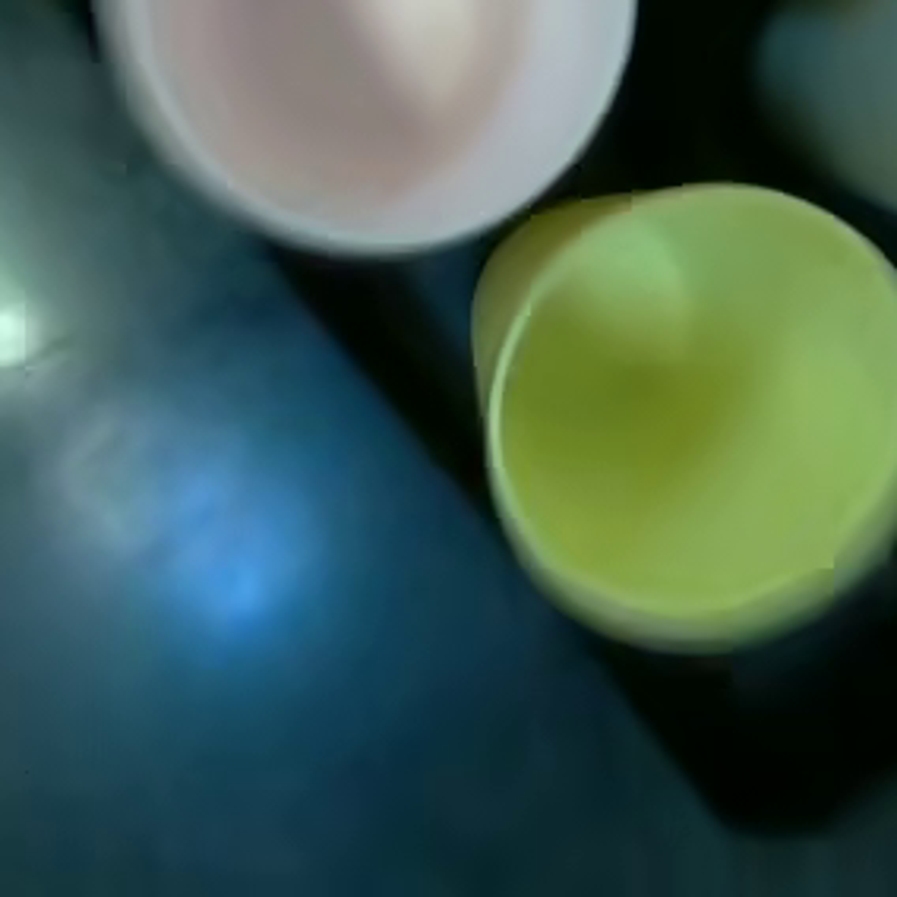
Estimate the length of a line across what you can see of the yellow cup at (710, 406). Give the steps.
Real size ~ 7.9 cm
Opposite edges: (681, 191), (742, 642)
Apparent size = sqrt((742 - 681)**2 + (642 - 191)**2) = 455 px
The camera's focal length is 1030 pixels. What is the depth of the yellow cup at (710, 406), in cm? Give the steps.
Depth = focal length * real size / apparent size = 1030 * 7.9 / 455 = 17.9 cm
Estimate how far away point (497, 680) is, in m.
0.270
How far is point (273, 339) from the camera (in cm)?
24.6
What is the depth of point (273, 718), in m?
0.264
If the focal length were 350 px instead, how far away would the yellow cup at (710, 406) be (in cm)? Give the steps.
Depth = focal length * real size / apparent size = 350 * 7.9 / 455 = 6.1 cm
